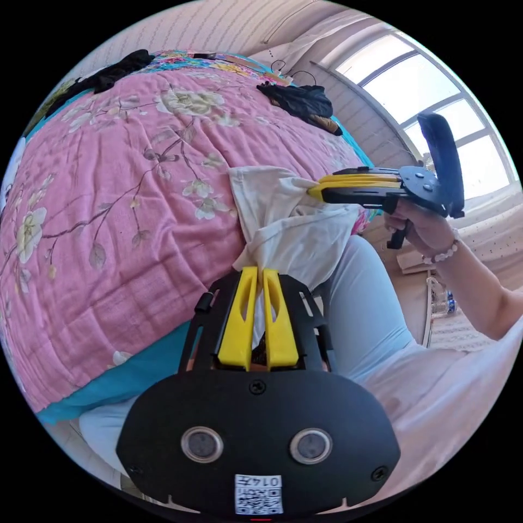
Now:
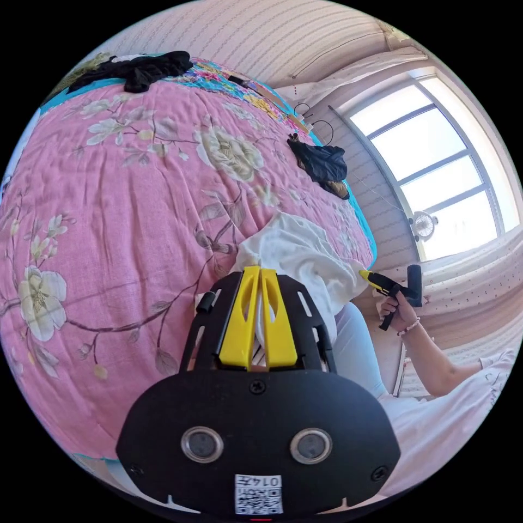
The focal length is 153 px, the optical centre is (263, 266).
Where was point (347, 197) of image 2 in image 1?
[340, 133]
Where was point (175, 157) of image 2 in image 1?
[136, 115]
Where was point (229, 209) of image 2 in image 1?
[180, 132]
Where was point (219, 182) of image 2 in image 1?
[173, 119]
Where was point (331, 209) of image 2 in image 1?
[317, 137]
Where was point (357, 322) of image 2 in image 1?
[368, 254]
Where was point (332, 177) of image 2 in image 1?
[314, 111]
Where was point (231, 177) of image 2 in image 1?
[186, 114]
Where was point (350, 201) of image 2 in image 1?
[346, 138]
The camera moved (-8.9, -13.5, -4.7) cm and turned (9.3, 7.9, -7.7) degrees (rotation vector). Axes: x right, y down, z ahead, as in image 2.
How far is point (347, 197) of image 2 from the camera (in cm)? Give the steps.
In image 1: (340, 133)
Lens distortion: too large to triangulate
Depth ≈ 73.3 cm
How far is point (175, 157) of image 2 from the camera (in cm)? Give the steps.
In image 1: (136, 115)
Lens distortion: too large to triangulate
Depth ≈ 21.9 cm
